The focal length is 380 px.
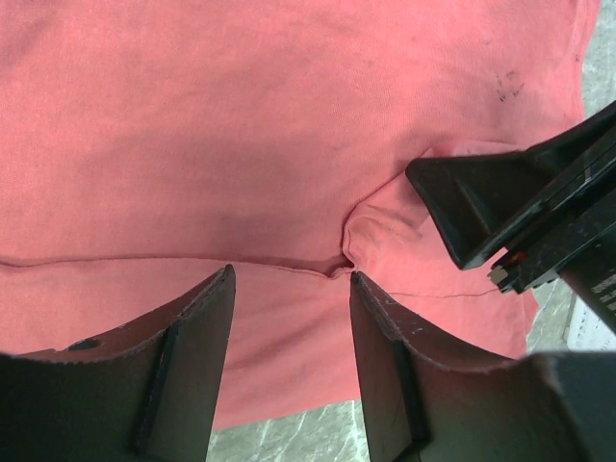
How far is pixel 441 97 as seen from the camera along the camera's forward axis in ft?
0.892

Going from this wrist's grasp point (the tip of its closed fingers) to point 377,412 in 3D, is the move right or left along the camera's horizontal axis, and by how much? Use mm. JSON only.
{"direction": "right", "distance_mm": 23}

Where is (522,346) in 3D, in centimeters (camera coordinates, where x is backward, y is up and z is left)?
(-41.6, -12.6, -24.0)

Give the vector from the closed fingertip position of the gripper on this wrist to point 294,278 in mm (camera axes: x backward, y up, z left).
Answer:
(-96, -12, 2)

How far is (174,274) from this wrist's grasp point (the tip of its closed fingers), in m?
0.086

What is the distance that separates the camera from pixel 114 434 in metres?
0.063

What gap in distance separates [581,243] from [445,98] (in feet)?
0.513

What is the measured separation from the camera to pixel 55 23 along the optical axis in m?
0.155

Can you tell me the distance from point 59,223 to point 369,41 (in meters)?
0.200

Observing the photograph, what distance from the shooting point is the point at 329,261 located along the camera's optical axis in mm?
256

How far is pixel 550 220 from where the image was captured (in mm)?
175

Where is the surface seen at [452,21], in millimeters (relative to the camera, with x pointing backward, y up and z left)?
(-262, 149, -103)

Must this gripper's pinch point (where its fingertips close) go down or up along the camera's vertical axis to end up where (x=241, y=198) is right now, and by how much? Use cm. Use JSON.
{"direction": "up", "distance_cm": 3.7}

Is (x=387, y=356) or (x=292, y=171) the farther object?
(x=292, y=171)

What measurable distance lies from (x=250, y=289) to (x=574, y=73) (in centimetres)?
36.1

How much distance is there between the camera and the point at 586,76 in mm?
362

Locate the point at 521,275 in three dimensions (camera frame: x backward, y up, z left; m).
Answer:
(-0.177, -0.020, -0.102)

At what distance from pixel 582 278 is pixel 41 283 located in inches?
9.81

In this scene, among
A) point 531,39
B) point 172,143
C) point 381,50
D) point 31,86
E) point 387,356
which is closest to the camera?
point 387,356

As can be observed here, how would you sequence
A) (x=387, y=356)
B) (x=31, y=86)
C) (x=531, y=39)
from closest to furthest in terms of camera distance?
1. (x=387, y=356)
2. (x=31, y=86)
3. (x=531, y=39)

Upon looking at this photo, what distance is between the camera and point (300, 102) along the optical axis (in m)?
0.218

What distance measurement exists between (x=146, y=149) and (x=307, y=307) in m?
0.141

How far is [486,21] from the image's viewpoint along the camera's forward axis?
278 mm

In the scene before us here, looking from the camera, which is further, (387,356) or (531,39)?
(531,39)

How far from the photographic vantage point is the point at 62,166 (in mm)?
167

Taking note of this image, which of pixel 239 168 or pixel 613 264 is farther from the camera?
pixel 239 168

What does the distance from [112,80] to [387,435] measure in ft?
0.585
